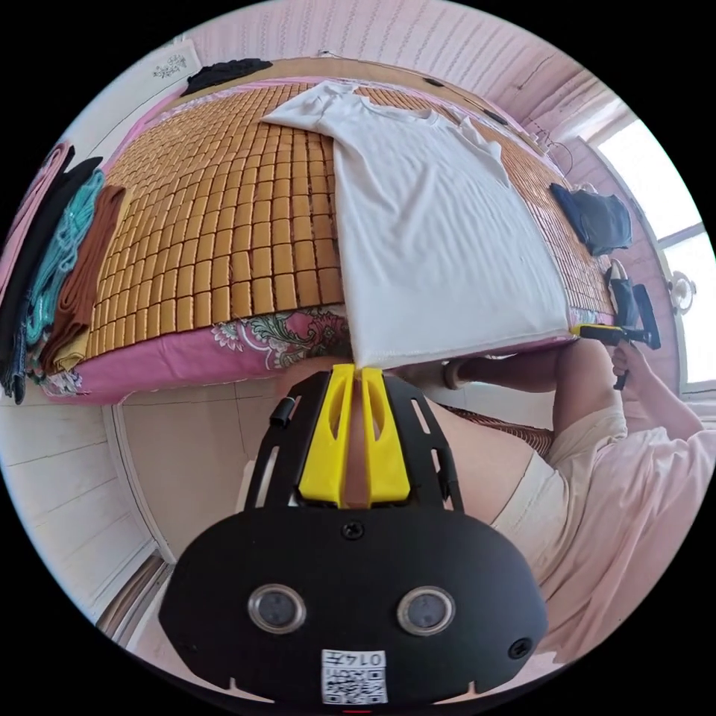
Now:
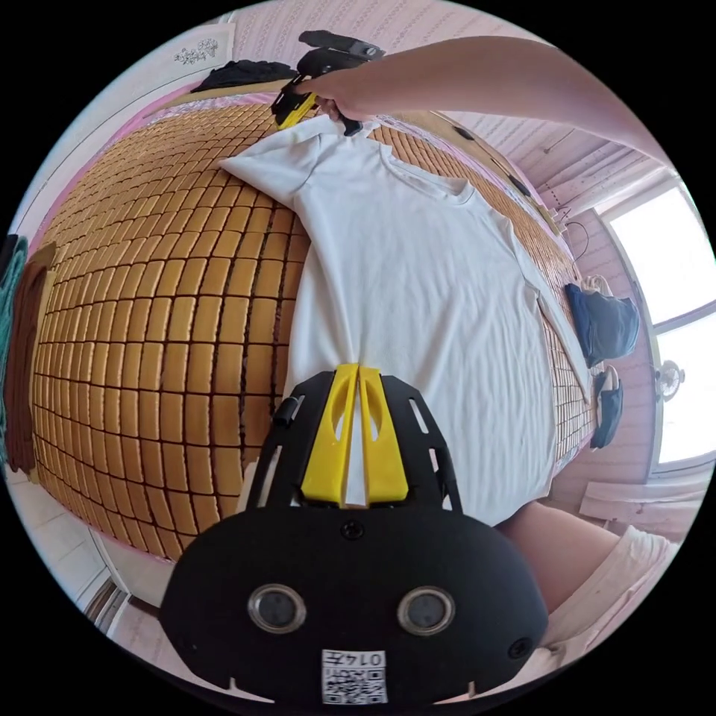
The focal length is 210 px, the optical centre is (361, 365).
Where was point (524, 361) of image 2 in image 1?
[504, 209]
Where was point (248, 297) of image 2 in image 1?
[305, 162]
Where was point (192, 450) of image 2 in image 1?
[274, 222]
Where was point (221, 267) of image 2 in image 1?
[285, 154]
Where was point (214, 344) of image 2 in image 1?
[288, 179]
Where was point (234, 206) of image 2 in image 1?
[280, 135]
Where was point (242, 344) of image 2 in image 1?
[305, 177]
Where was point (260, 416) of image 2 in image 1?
[320, 202]
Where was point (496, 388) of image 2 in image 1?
[479, 214]
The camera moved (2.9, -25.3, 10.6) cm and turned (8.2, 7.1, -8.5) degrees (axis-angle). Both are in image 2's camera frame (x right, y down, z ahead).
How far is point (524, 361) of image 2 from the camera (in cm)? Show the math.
In image 1: (504, 209)
Lens distortion: too large to triangulate
Depth ~ 32.6 cm
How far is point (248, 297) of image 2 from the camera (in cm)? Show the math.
In image 1: (305, 162)
Lens distortion: too large to triangulate
Depth ~ 18.0 cm
